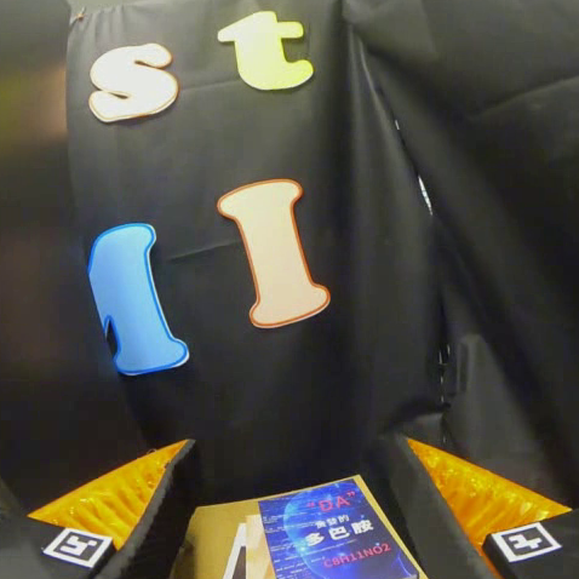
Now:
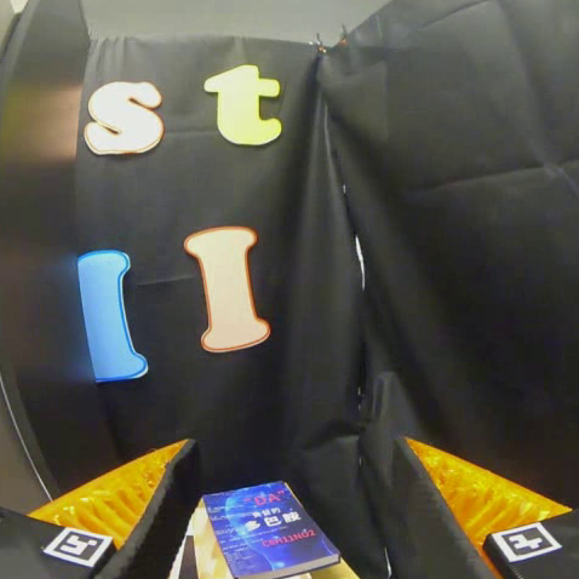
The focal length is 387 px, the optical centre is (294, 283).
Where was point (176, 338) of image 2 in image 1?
[219, 316]
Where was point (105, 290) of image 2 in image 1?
[131, 268]
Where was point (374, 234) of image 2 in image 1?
[438, 170]
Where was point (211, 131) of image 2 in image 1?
[233, 81]
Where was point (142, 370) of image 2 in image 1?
[183, 356]
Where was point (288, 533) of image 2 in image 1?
[357, 548]
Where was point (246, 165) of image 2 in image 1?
[279, 112]
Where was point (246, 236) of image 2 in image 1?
[289, 189]
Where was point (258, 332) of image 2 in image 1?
[316, 299]
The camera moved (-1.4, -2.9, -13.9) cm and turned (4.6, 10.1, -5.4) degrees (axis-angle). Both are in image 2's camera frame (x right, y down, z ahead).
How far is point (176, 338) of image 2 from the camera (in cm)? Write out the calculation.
Match in image 1: (219, 316)
Lens distortion: too large to triangulate
Depth by eye ≈ 83.1 cm
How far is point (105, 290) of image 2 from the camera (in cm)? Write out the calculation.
Match in image 1: (131, 268)
Lens distortion: too large to triangulate
Depth by eye ≈ 73.1 cm
